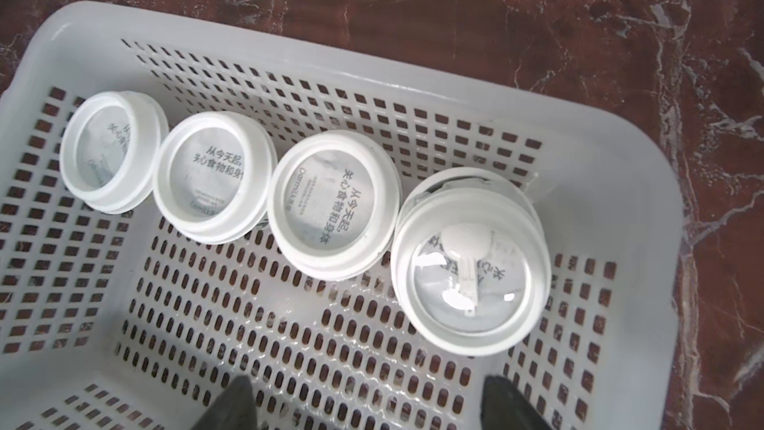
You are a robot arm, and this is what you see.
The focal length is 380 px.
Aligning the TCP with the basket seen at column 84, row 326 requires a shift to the left.
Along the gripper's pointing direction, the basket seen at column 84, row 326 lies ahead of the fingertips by 6 inches.
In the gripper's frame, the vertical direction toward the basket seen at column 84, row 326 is down.
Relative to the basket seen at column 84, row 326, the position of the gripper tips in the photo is lower.
